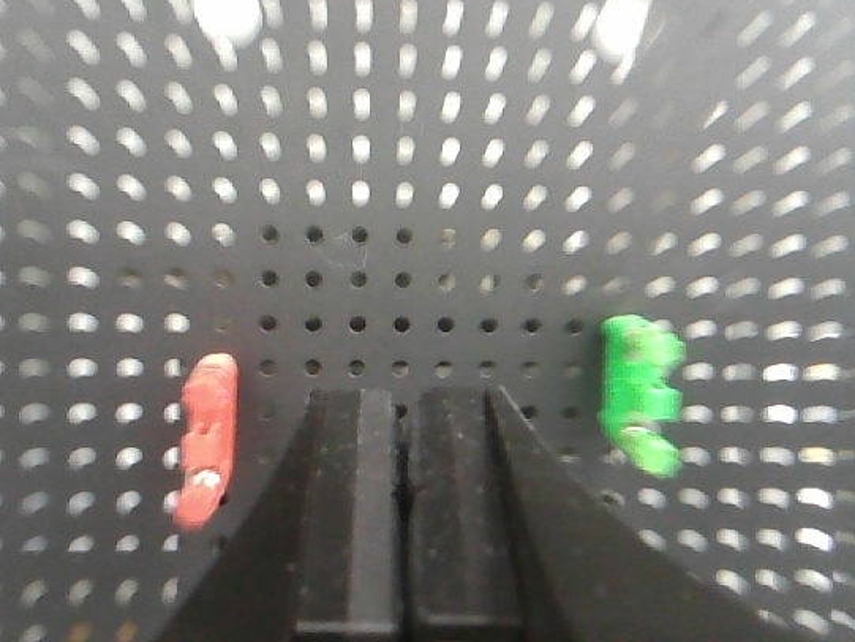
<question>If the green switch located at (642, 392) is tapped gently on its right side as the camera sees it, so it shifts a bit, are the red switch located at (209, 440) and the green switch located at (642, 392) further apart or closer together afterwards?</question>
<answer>closer together</answer>
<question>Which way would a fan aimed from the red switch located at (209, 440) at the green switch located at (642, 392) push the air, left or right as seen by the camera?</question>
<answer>right</answer>
